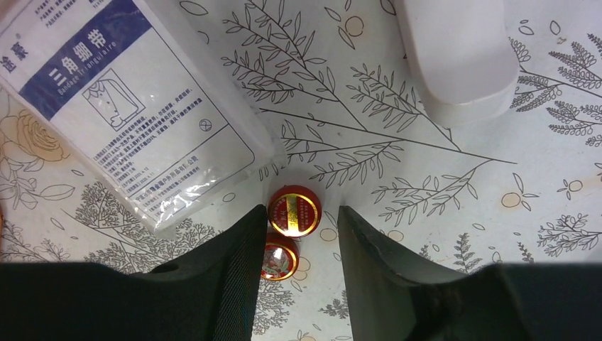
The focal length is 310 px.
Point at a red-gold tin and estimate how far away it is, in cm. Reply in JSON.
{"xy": [295, 209], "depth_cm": 14.6}
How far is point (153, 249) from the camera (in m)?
0.169
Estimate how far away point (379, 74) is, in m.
0.126
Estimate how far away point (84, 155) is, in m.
0.122
